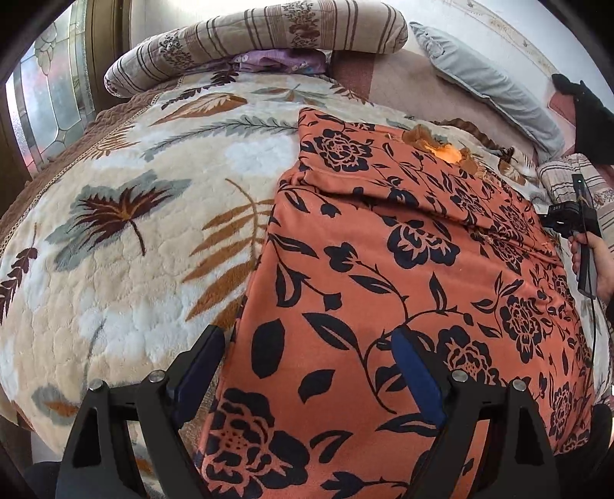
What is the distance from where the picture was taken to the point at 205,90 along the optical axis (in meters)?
0.37

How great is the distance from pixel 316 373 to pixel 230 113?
365 mm

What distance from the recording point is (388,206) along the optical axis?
8.01 inches

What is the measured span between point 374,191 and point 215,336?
16.7 centimetres

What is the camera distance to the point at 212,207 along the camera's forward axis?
0.576 ft

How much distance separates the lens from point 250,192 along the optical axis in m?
0.20

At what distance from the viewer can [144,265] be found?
134 millimetres

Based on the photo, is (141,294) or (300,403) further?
(141,294)

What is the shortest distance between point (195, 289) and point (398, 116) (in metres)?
0.52

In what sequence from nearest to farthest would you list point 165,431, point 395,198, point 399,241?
point 165,431
point 399,241
point 395,198

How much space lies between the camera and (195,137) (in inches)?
9.70

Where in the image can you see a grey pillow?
[499,84]

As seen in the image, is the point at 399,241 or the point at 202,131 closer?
the point at 399,241

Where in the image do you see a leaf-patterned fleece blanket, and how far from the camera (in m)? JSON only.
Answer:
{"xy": [114, 268], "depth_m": 0.127}

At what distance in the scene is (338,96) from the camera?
42.7 cm

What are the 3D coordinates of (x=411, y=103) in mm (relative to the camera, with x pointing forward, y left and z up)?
(456, -269, 410)

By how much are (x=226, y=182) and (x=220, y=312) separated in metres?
0.13

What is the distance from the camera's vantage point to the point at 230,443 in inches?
3.22

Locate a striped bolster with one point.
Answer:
(268, 34)

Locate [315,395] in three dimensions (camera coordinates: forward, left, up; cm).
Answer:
(10.3, -0.4, -6.5)
